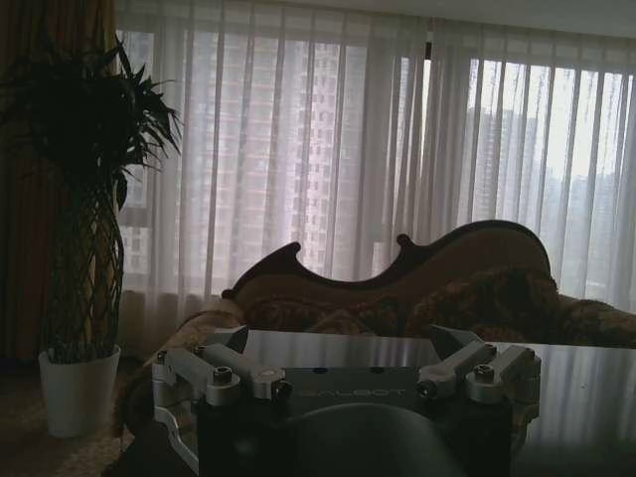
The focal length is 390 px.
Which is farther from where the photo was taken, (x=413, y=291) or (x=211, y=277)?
(x=211, y=277)

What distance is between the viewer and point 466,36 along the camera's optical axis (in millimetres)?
2570

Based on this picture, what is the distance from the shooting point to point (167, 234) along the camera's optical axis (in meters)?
2.495

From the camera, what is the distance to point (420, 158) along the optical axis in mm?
2586

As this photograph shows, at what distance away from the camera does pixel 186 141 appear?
2.452 meters

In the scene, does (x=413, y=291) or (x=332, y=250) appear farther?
(x=332, y=250)

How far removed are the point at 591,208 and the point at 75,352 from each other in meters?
3.213

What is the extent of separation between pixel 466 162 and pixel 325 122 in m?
0.984

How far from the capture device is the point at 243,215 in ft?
8.200

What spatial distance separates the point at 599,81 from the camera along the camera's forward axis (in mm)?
2645

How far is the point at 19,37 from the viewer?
2.170m

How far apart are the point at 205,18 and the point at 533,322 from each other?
2.504m

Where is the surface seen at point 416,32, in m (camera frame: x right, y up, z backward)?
(0.635, 1.374, -2.525)

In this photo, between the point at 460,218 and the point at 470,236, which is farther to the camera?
the point at 460,218

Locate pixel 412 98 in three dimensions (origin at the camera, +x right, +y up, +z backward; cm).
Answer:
(61.3, 94.7, -255.0)

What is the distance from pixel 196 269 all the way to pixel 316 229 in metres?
0.811

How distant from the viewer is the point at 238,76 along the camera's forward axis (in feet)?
8.034

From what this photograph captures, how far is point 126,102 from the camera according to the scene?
5.284ft

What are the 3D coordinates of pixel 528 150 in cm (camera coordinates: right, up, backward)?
(142.1, 63.4, -264.4)

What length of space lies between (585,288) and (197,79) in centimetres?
294.6

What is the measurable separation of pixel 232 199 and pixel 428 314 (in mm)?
1418
